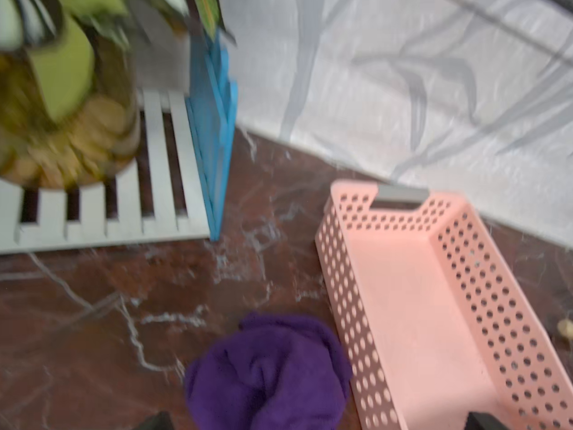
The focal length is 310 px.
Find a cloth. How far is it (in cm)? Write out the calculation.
Pixel: (268, 384)
Edges: (194, 419), (335, 426)
Apparent size = √((335 - 194)² + (426 - 419)²) = 141 px
True size ≈ 11.6 cm
Depth = focal length × true size / apparent size = 310 × 11.6 / 141 = 25.5 cm
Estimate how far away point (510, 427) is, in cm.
35.0
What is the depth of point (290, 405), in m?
0.257
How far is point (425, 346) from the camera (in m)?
0.366
